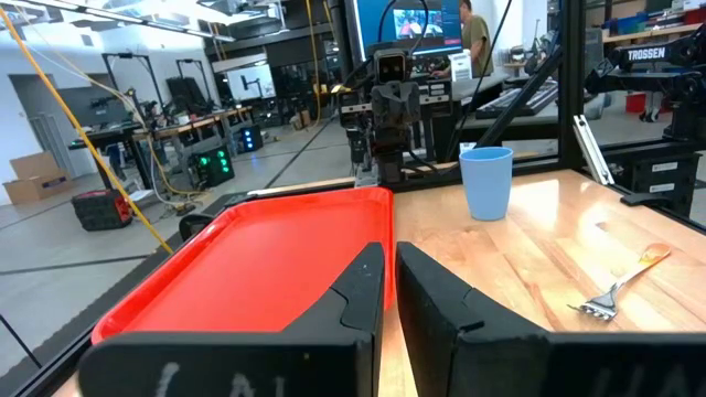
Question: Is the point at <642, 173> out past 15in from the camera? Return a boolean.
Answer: true

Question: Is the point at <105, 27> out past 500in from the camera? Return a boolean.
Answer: false

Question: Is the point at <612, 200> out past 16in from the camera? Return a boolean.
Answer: true

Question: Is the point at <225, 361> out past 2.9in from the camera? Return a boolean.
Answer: false

